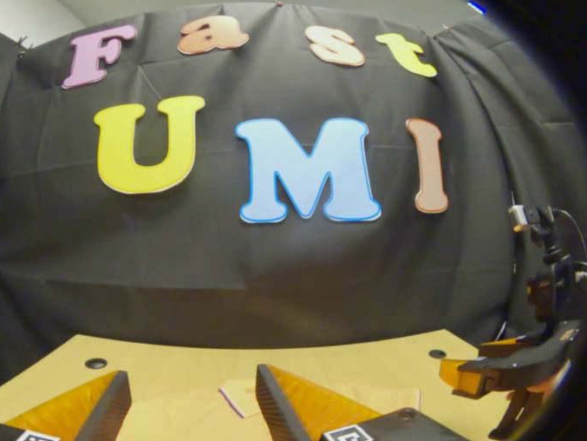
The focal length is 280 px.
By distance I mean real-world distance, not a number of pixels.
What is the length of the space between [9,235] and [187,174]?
68.0cm

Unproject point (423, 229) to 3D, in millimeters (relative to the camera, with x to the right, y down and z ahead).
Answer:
(405, 18, 783)

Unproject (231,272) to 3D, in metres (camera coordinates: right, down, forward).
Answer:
(-0.161, 0.153, 0.700)

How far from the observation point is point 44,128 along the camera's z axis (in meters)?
0.630

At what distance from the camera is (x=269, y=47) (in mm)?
826

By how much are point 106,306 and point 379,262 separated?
81.1 centimetres

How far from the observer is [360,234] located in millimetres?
766

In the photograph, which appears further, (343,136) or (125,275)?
(343,136)

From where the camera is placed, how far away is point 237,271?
2.307 ft

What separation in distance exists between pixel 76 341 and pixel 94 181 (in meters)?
0.562

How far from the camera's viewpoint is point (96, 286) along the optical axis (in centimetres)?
61.9

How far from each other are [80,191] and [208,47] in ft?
2.377

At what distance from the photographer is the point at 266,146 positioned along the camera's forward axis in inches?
30.12

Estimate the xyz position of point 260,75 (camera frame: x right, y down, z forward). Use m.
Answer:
(-0.059, -0.538, 0.799)

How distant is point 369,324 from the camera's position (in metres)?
0.753

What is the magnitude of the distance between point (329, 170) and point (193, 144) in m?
0.393

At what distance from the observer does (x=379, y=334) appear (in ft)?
2.425

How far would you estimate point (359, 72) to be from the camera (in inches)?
33.70

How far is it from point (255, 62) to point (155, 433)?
44.53 inches
